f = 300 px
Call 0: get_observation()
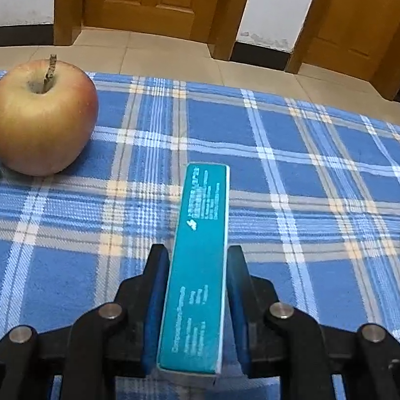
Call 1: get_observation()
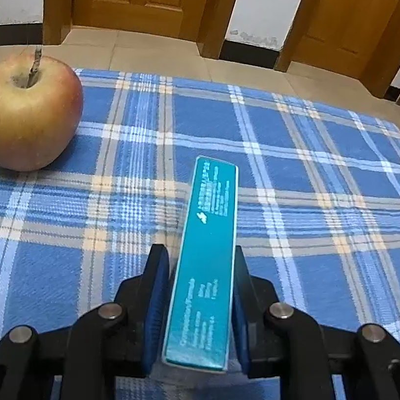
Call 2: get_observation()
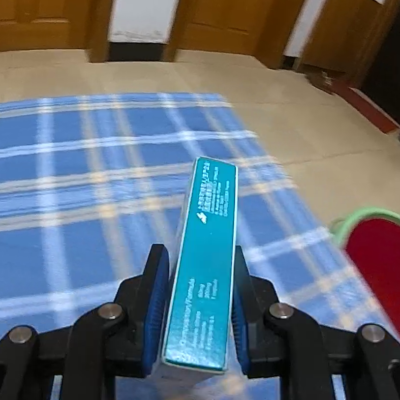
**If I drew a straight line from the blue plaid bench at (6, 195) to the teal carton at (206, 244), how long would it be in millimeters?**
195

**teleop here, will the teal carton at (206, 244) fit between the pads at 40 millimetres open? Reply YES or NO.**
YES

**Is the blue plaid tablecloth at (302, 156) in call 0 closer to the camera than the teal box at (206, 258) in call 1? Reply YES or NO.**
NO

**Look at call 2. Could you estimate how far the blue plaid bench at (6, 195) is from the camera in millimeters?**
212

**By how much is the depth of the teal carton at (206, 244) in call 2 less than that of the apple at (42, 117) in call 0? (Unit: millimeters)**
33

